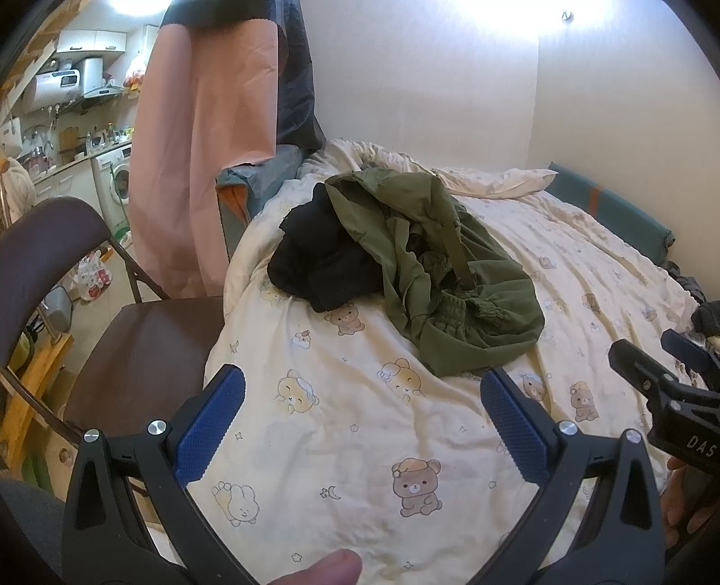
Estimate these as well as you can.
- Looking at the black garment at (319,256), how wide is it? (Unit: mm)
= 146
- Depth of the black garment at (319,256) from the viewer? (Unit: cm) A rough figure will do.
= 44
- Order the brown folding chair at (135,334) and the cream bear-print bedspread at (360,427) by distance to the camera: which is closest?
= cream bear-print bedspread
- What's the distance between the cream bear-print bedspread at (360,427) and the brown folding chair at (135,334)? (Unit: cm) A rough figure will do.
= 50
